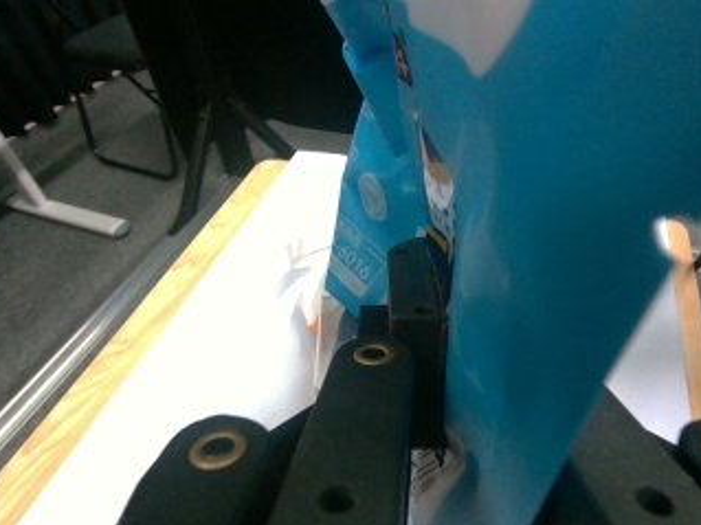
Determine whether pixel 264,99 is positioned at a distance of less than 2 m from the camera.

Yes.

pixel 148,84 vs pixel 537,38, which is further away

Pixel 148,84.

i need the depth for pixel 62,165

About 1.93 m.

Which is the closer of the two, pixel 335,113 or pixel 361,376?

Pixel 361,376.

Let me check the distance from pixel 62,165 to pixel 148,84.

About 0.47 m.

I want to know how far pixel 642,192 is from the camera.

About 0.04 m.

